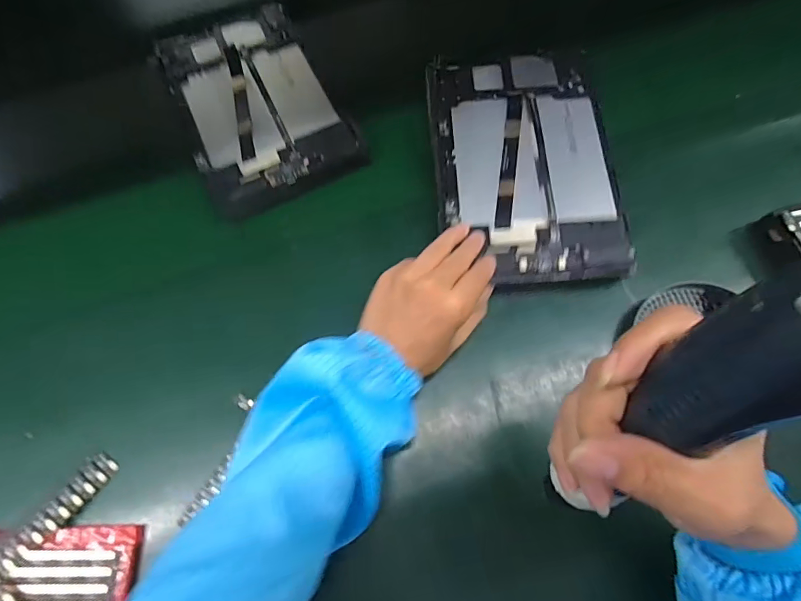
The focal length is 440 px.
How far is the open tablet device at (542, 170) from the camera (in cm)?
39.0
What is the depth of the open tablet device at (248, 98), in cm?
44.8
